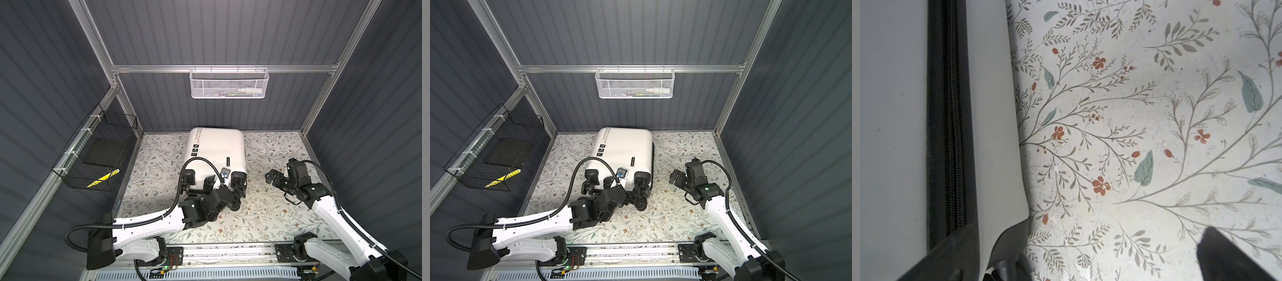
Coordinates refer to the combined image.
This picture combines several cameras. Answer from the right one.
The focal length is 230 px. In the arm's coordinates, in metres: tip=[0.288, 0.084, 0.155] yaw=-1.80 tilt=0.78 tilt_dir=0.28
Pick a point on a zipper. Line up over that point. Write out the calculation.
Zipper: pixel (950, 86)
Going straight down, the gripper lands at: (1149, 192)
Error right in the picture ≈ -0.146 m
Error up in the picture ≈ 0.088 m
Picture right, in the arm's axes = (cos(yaw), sin(yaw)) = (cos(-1.80), sin(-1.80)) = (-0.227, -0.974)
Picture up, in the arm's axes = (-sin(yaw), cos(yaw)) = (0.974, -0.227)
Move = error right × picture right + error up × picture up = -0.146 × (-0.227, -0.974) + 0.088 × (0.974, -0.227) = (0.119, 0.122) m
Goal = tip + move = (0.288, 0.084) + (0.119, 0.122) = (0.407, 0.206) m
Length of the move = √(0.119² + 0.122²) = 0.170 m
Lined up already (within 0.02 m)? 0.170 ≥ 0.02, so no
